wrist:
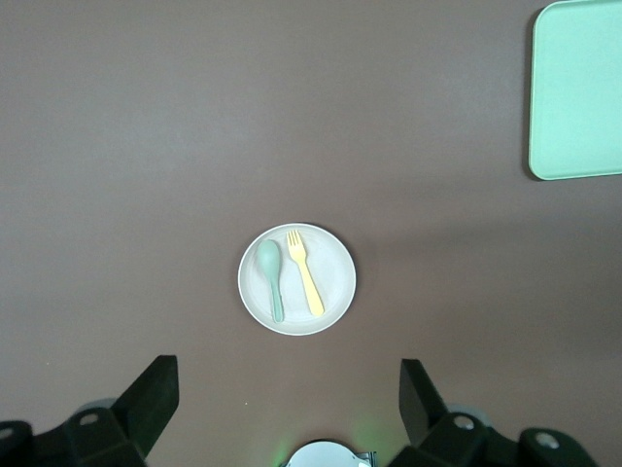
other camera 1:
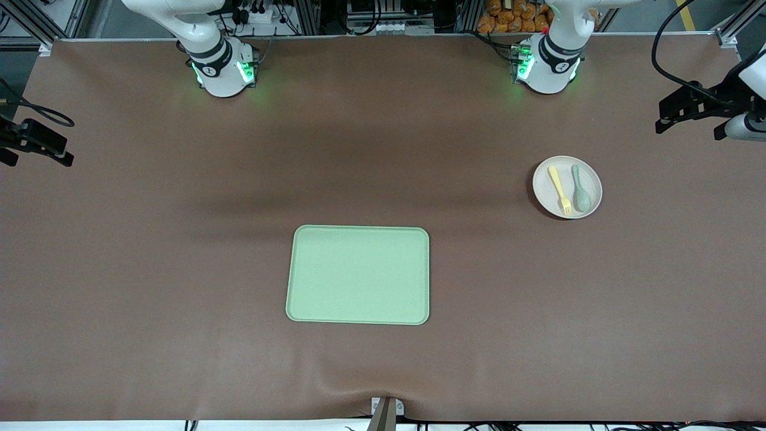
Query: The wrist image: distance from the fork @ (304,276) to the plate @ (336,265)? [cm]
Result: Estimated: 5.9 cm.
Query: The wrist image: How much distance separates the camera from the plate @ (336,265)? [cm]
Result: Roughly 65.1 cm.
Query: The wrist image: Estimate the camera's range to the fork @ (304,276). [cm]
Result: Approximately 65.1 cm.
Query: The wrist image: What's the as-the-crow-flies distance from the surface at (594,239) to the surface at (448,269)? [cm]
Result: The distance is about 25.8 cm.
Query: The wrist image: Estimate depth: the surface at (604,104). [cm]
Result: 59.7 cm or so.
